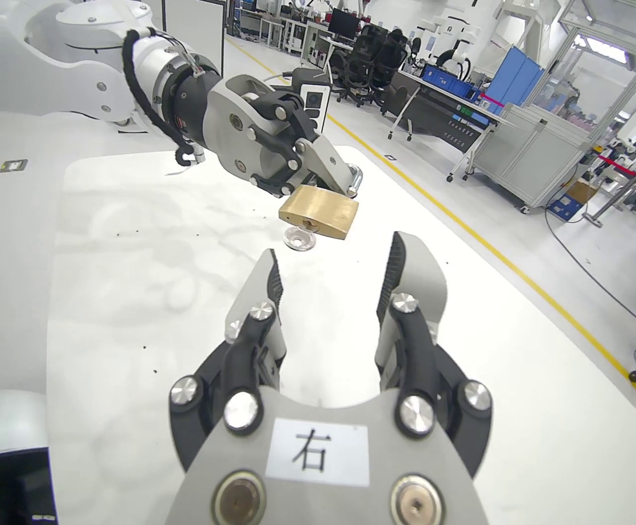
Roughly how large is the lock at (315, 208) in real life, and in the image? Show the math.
Physical size ≈ 4.7 cm
Opposite edges: (288, 198), (351, 222)
Size in pixels = √((351 - 288)² + (222 - 198)²) = 67 px
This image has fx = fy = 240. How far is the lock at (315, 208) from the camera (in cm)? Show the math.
Depth = focal length · physical size / size in pixels = 240 · 4.7 / 67 = 16.8 cm
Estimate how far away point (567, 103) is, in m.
2.25
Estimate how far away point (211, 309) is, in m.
0.26
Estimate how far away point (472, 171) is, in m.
2.99
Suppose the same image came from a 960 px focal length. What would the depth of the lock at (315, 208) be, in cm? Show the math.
Depth = focal length · physical size / size in pixels = 960 · 4.7 / 67 = 67.3 cm
